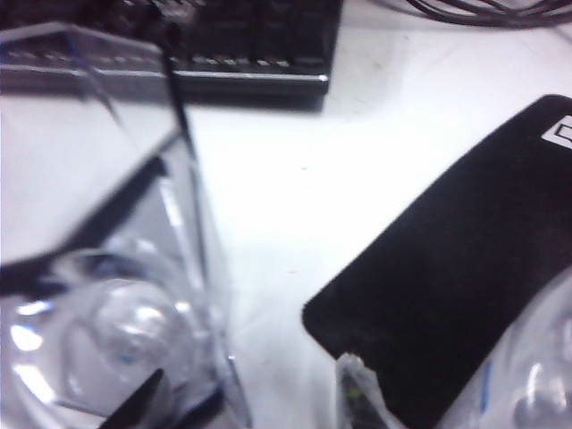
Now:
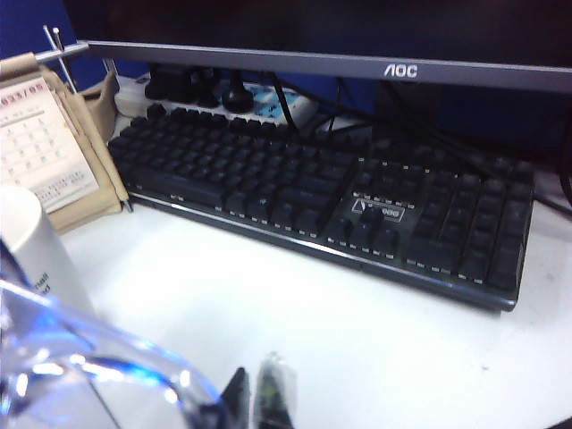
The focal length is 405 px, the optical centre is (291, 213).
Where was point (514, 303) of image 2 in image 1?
[326, 79]
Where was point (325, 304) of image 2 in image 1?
[99, 144]
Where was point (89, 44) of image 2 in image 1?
out of view
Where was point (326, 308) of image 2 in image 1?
[100, 149]
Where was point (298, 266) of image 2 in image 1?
[62, 110]
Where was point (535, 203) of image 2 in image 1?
[359, 0]
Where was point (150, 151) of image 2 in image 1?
out of view
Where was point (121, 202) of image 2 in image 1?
out of view
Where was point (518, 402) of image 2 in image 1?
[344, 193]
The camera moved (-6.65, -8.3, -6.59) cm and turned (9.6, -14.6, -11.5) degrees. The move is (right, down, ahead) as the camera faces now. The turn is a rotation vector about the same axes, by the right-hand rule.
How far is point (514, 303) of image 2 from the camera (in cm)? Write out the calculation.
Same point in image 1: (326, 79)
Lens distortion: small
Without the rotation = (326, 79) rotated by (-9.6, 14.6, 11.5) degrees = (451, 165)
Parallax in y = 165 − 303 = -138 px
Pixels from centre = 165 − 213 = -48 px
Depth = (focal length × move down − pixels from centre × move ahead) ÷ parallax = (405 × (-8.3) − (-48) × (-6.59)) ÷ (-138) = (-3361.5 − 316.32) ÷ (-138) = -3677.82 ÷ (-138) = 26.7 cm
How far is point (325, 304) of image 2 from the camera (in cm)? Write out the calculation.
Same point in image 1: (99, 144)
Lens distortion: small
Without the rotation = (99, 144) rotated by (-9.6, 14.6, 11.5) degrees = (225, 192)
Parallax in y = 192 − 304 = -112 px
Pixels from centre = 192 − 213 = -21 px
Depth = (focal length × move down − pixels from centre × move ahead) ÷ parallax = (405 × (-8.3) − (-21) × (-6.59)) ÷ (-112) = (-3361.5 − 138.39) ÷ (-112) = -3499.89 ÷ (-112) = 31.2 cm
